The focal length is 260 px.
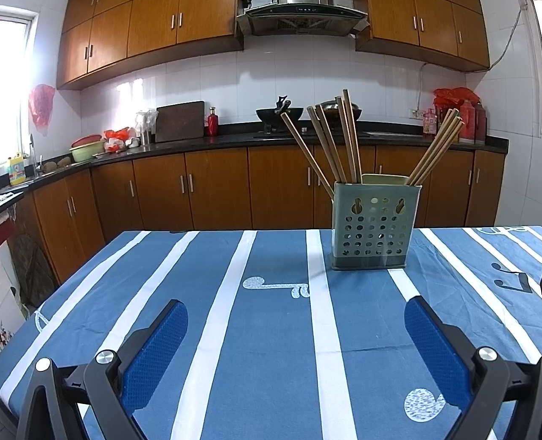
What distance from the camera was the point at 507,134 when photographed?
129.0 centimetres

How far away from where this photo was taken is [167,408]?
183 millimetres

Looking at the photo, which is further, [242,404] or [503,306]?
[503,306]

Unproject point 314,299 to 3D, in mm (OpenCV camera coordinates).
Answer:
(56, 107, 336)

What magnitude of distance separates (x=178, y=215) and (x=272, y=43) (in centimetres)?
144.6

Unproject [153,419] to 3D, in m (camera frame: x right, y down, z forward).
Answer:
(-0.113, 0.179, 0.168)

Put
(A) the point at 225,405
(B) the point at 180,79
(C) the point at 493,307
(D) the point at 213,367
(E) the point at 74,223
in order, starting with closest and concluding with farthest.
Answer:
(A) the point at 225,405
(D) the point at 213,367
(C) the point at 493,307
(E) the point at 74,223
(B) the point at 180,79

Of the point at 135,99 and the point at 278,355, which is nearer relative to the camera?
the point at 278,355

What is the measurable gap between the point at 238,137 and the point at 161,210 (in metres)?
0.66

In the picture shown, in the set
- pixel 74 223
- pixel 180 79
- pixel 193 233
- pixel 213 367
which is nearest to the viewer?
pixel 213 367

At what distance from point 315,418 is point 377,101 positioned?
7.017 ft

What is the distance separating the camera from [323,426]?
16.6 centimetres

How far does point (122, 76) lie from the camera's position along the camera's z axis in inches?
69.48

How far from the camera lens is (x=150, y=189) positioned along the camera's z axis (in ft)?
5.00

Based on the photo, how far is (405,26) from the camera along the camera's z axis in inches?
50.05

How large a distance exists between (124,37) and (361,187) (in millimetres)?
2032

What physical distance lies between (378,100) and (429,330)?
2147mm

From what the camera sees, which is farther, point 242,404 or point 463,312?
point 463,312

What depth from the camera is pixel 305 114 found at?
184.8 cm

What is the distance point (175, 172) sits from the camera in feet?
4.88

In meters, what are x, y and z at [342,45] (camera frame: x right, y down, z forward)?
(0.527, -1.375, 1.670)

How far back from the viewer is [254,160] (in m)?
1.46

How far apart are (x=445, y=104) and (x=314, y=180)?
1.37 meters
